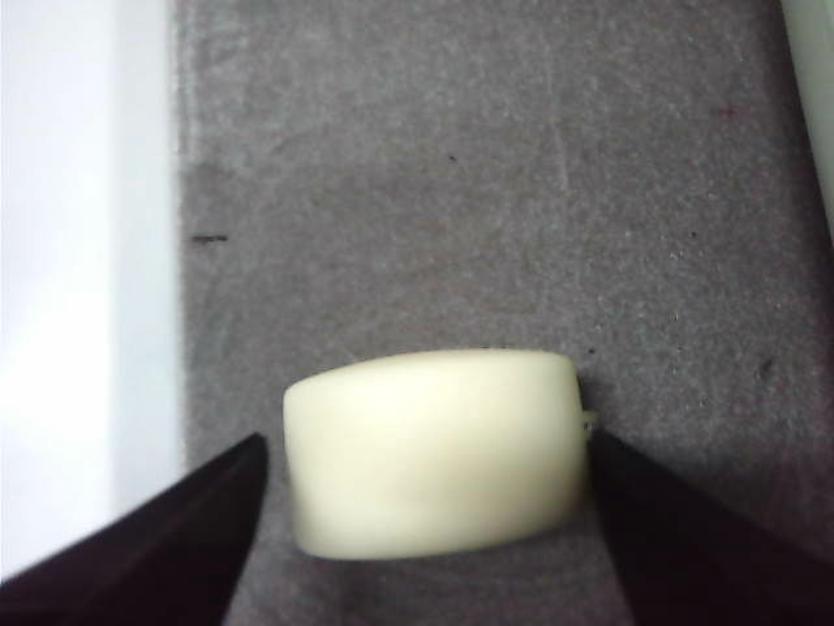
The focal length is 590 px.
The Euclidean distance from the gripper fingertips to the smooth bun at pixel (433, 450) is 1 in.
